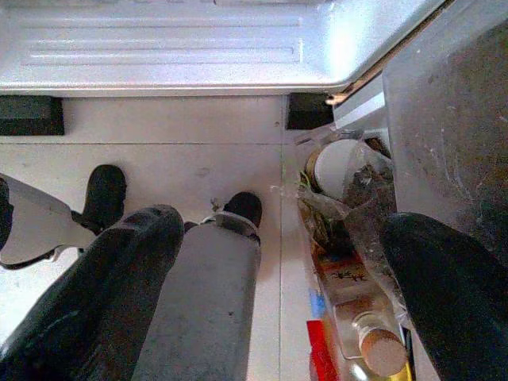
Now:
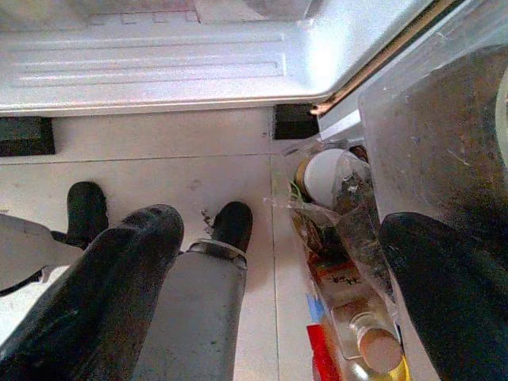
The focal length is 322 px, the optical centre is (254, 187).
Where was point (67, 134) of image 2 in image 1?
[76, 115]
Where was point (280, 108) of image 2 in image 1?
[294, 97]
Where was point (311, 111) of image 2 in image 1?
[327, 101]
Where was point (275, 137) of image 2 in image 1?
[287, 127]
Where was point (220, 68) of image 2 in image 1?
[234, 52]
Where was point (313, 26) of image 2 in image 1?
[334, 11]
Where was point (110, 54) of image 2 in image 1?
[122, 33]
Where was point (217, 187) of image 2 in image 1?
[226, 176]
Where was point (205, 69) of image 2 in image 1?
[219, 53]
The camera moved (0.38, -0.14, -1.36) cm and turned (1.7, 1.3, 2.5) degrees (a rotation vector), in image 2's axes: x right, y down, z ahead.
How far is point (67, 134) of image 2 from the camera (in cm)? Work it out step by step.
In image 1: (76, 115)
Lens distortion: small
With the camera's turn undone = (76, 115) rotated by (-1.7, -1.3, -2.5) degrees = (65, 132)
Shift in x = 65 - 67 = -2 px, too small to triangulate
Depth ≈ 60.6 cm
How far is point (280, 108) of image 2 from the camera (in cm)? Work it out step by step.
In image 1: (294, 97)
Lens distortion: small
With the camera's turn undone = (294, 97) rotated by (-1.7, -1.3, -2.5) degrees = (283, 106)
Shift in x = 283 - 280 = 3 px, too small to triangulate
Depth ≈ 56.5 cm
